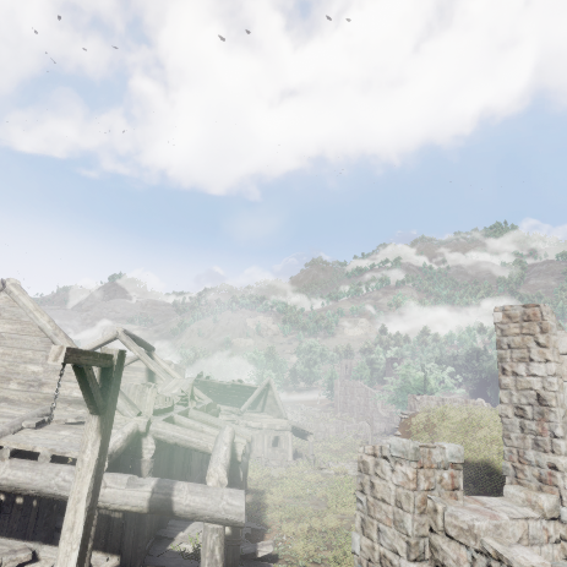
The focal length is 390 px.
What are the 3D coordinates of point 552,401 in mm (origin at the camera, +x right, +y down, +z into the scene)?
(6033, 2664, 9789)

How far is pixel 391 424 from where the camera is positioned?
6136cm

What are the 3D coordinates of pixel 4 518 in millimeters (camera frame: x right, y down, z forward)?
(-6519, 5464, 8702)

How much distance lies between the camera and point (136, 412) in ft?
31.9

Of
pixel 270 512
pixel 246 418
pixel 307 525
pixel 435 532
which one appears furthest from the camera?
pixel 246 418

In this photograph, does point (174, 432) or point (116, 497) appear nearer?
point (116, 497)

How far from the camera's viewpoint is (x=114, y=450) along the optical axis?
785 cm

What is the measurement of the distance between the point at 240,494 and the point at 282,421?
25.9 m

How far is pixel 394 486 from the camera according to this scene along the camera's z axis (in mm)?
7110

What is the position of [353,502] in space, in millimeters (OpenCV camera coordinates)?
(2348, 7805, 14709)

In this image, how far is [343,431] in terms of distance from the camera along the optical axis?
5589 cm

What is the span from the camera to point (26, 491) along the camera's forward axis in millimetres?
7028

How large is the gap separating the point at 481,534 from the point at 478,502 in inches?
115

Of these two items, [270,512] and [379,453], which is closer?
[379,453]

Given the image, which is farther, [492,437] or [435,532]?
[492,437]

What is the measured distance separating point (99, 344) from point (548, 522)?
58.4 ft

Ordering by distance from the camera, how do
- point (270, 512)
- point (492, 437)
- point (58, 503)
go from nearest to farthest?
point (58, 503)
point (270, 512)
point (492, 437)

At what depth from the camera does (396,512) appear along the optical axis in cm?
699

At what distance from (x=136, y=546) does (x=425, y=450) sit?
260 inches

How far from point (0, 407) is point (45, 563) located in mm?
3691

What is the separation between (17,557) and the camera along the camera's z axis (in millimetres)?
7911

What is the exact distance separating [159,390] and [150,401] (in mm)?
6530

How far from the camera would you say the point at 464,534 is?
6336 mm
